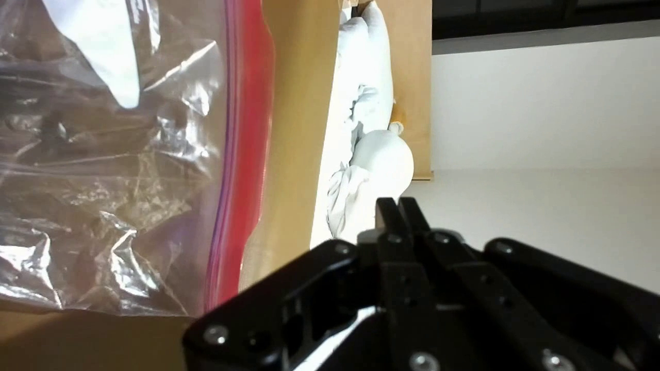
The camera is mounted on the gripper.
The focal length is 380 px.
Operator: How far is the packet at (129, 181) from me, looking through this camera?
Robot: About 0.27 m.
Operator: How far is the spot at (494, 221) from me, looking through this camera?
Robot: About 2.15 m.
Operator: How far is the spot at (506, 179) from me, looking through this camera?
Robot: About 2.44 m.
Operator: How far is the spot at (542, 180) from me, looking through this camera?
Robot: About 2.37 m.
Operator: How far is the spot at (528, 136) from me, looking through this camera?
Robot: About 2.34 m.
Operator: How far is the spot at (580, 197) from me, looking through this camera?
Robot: About 2.20 m.
